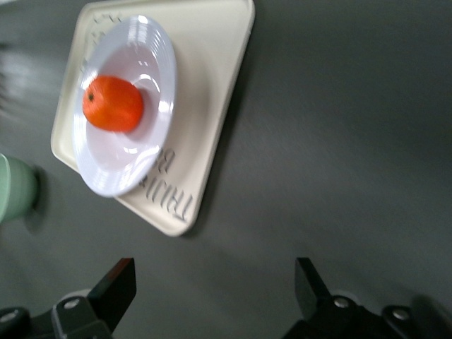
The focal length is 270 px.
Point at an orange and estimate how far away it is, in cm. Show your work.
Location: (111, 106)
Opposite edges: (104, 129), (121, 79)
Apparent span = sqrt((121 - 104)^2 + (129 - 79)^2) = 53 px
Actual span: about 6.4 cm
Depth = focal length * actual span / apparent span = 270 * 6.4 / 53 = 32.6 cm
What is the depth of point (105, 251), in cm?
38.5
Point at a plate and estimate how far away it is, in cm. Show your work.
Location: (135, 53)
Opposite edges: (113, 196), (135, 16)
Apparent span = sqrt((135 - 113)^2 + (196 - 16)^2) = 181 px
Actual span: about 21.9 cm
Depth = focal length * actual span / apparent span = 270 * 21.9 / 181 = 32.7 cm
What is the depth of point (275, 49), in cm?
25.1
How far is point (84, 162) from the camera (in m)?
0.401
